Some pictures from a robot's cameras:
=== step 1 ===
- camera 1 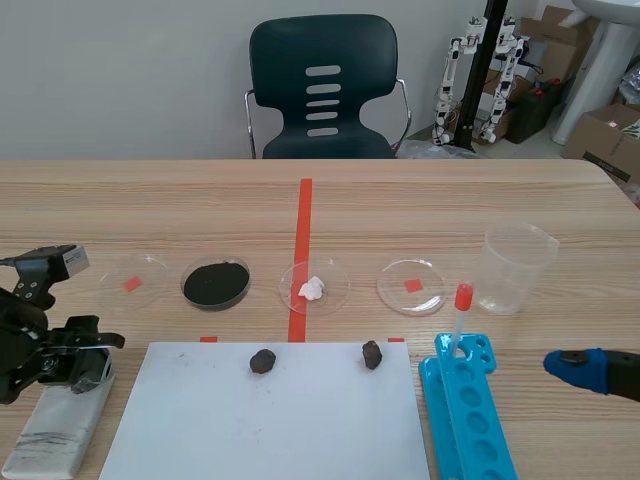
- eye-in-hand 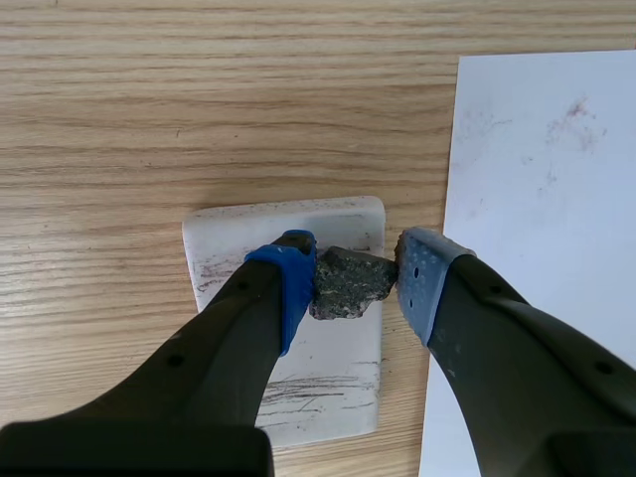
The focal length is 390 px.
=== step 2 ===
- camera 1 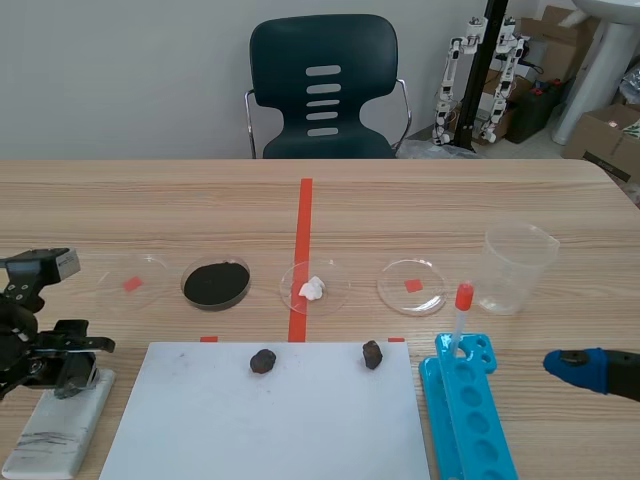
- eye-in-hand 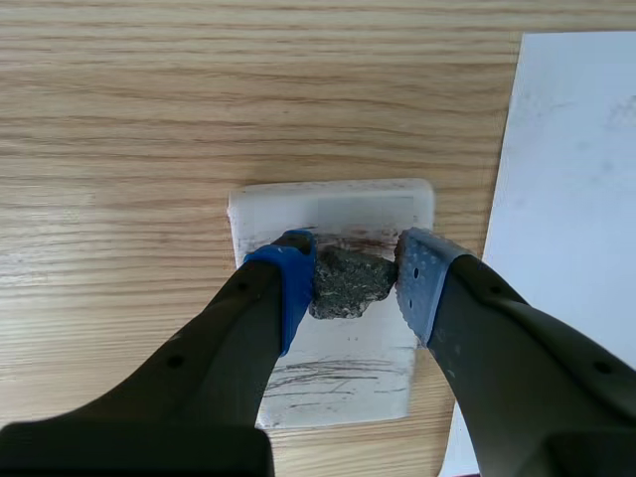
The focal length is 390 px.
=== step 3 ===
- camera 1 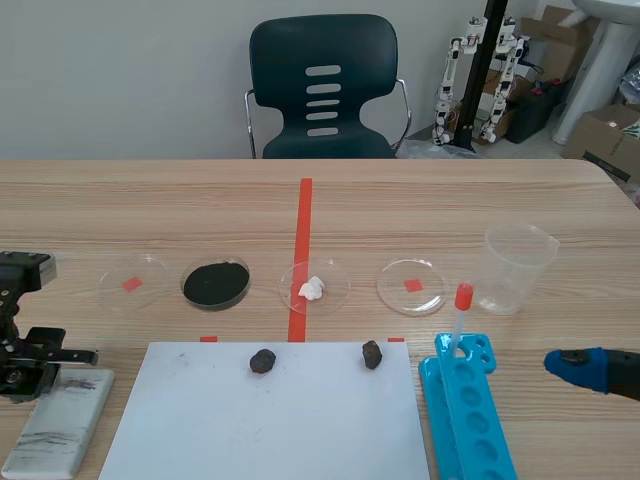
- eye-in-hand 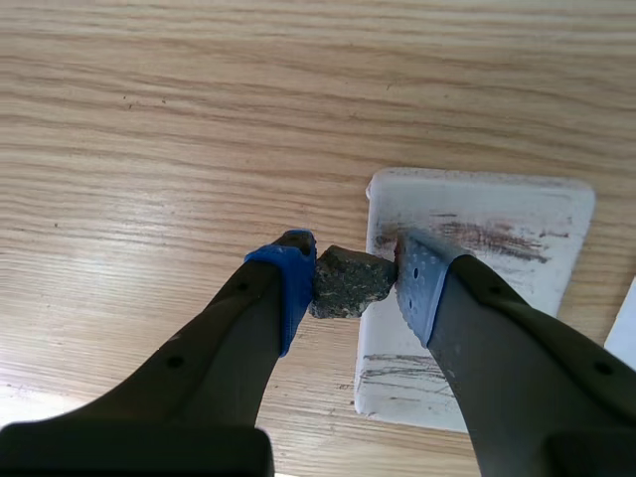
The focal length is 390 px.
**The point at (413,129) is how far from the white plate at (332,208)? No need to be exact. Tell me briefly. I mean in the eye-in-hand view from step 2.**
About 3 cm apart.

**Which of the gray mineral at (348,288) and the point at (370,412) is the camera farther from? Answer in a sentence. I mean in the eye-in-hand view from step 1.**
The point at (370,412) is further away.

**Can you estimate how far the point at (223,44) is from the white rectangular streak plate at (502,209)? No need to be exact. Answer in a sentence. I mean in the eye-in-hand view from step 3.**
The distance is about 9 cm.

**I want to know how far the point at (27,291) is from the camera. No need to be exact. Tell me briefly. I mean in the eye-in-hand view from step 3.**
Around 17 cm.

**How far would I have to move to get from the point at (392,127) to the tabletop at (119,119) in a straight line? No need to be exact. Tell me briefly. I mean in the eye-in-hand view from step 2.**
Best guess: 8 cm.

